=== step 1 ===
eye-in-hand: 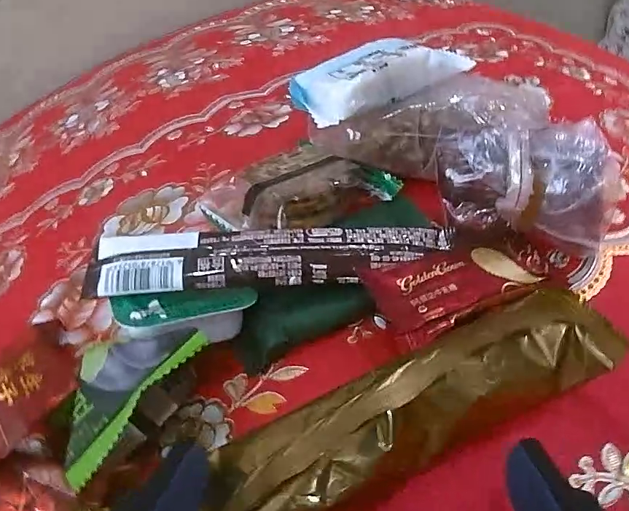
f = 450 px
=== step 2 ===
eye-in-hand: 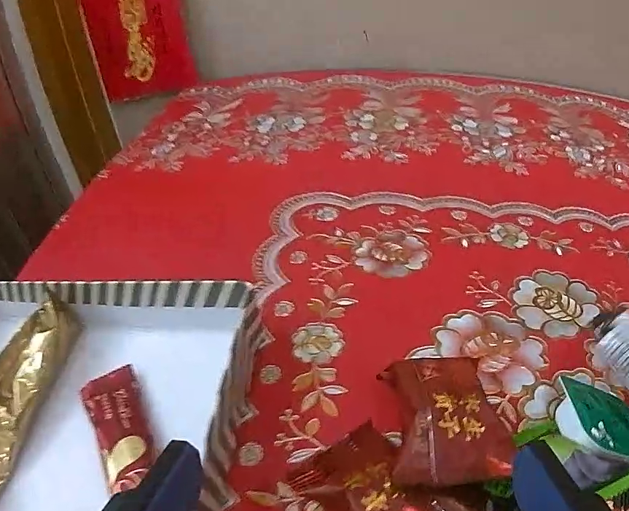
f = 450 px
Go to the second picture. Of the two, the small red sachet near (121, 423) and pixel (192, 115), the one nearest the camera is the small red sachet near (121, 423).
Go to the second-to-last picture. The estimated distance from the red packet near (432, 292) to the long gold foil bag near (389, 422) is five centimetres.
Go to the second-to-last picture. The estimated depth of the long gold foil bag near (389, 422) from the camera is eleven centimetres.
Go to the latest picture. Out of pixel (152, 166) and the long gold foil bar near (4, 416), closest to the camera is the long gold foil bar near (4, 416).
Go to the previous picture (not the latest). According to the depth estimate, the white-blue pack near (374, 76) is nineteen centimetres from the camera.
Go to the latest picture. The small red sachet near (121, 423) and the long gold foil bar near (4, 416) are seven centimetres apart.
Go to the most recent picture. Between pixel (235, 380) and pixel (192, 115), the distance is thirty-nine centimetres.
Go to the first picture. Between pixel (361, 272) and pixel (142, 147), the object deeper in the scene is pixel (142, 147).
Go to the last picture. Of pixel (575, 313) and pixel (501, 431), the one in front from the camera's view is pixel (501, 431).
